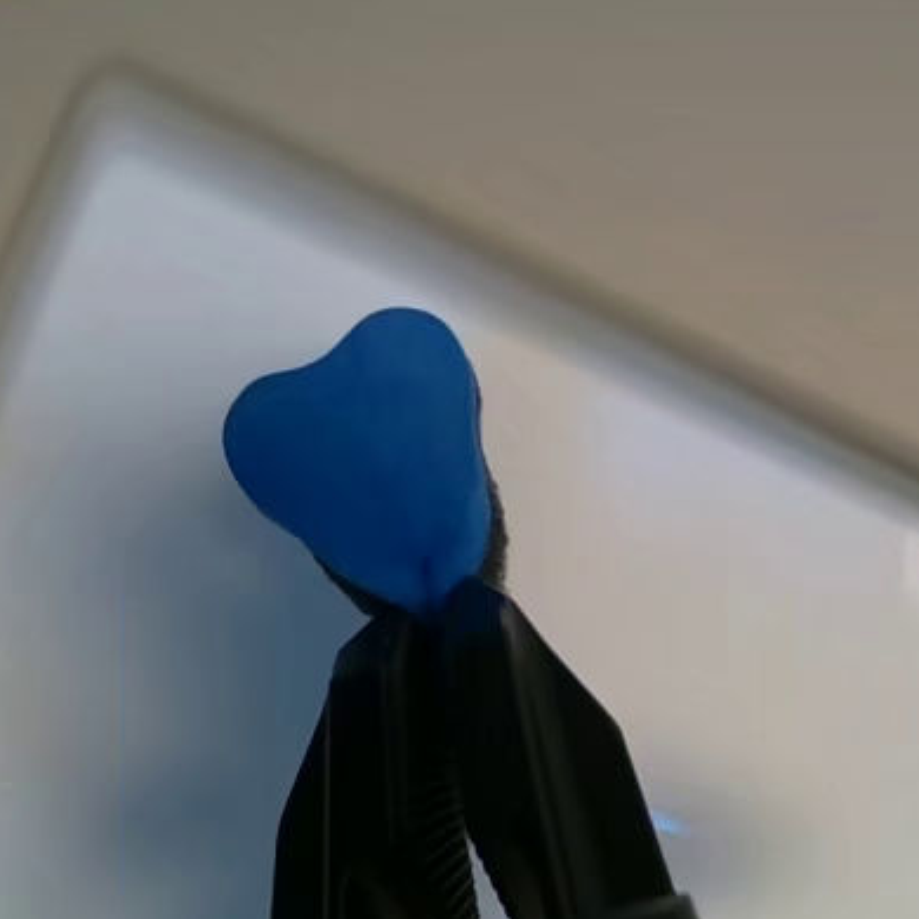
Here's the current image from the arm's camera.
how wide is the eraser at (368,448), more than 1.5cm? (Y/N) Y
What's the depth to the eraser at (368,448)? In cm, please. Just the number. 12.8
